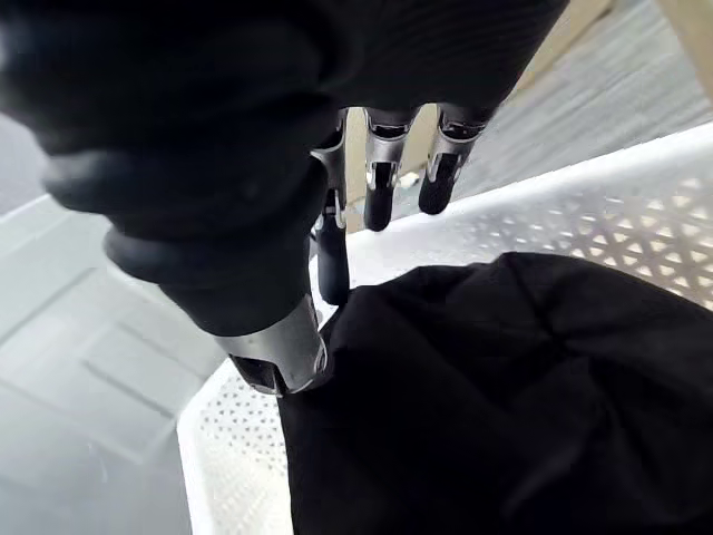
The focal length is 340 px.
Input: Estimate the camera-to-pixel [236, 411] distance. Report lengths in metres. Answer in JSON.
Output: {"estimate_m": 0.312}
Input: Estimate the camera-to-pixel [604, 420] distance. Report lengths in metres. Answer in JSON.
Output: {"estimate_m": 0.134}
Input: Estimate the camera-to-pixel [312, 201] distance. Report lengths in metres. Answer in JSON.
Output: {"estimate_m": 0.063}
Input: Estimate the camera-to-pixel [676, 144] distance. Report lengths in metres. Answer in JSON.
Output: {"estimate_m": 0.160}
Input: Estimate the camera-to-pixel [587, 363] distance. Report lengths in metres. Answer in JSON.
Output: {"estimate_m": 0.148}
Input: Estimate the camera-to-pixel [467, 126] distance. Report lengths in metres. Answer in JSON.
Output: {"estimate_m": 0.118}
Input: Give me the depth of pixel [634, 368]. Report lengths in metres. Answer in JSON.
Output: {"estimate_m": 0.141}
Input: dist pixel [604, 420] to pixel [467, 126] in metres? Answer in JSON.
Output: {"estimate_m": 0.128}
